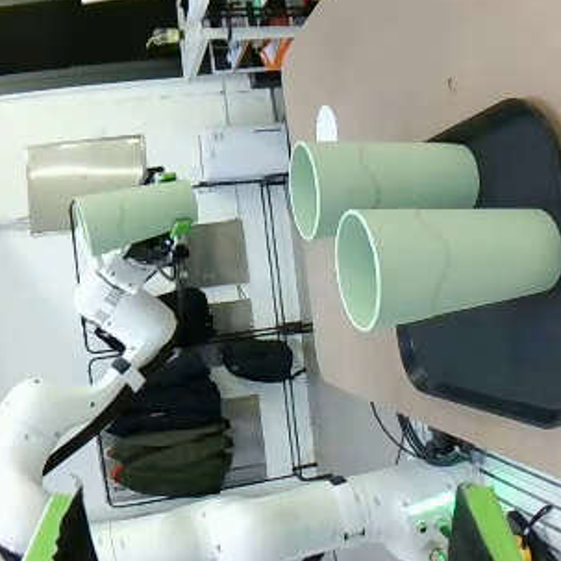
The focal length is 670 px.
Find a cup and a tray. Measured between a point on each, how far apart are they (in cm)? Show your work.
Cup: at (343, 176), depth ≈ 53.6 cm
Tray: at (506, 358), depth ≈ 57.6 cm
Difference in the image plane ≈ 21.5 cm
Depth difference = 57.6 − 53.6 = 4.0 cm
Total distance = √(difference in the image plane² + depth difference²) = √(21.5² + 4.0²) = 21.9 cm
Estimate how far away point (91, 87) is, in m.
4.086
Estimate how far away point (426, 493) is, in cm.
97.9
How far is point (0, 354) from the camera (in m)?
4.046
